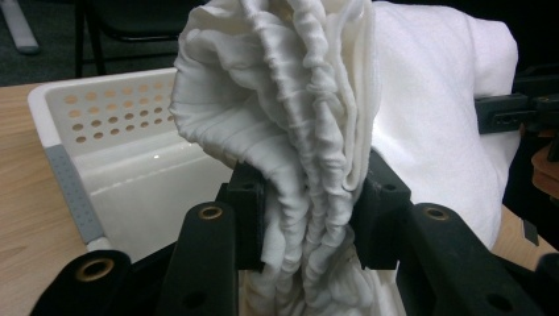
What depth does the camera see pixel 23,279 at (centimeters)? It's roughly 20.6 cm from the lens.
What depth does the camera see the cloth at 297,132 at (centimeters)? It's roughly 8.3 cm from the lens.
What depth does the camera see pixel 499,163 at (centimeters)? It's roughly 18.9 cm from the lens.
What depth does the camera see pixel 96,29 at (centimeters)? It's roughly 77.5 cm from the lens.
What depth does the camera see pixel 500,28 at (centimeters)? It's roughly 18.2 cm from the lens.
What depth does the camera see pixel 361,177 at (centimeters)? It's roughly 8.4 cm from the lens.
